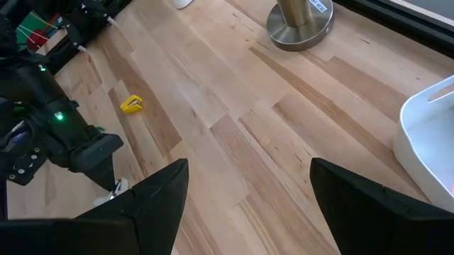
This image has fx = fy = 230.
- Determine if the end effector, advanced 0.29m along its pointing direction, would still be short of the white bin at pixel <423, 146>.
= No
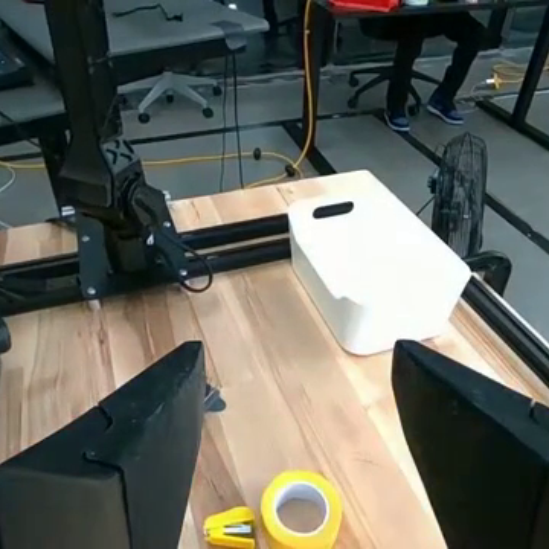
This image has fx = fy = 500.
- Determine if the end effector, advanced 0.5m along its pointing direction, would still be short of the yellow roll at pixel <299, 485>.
= No
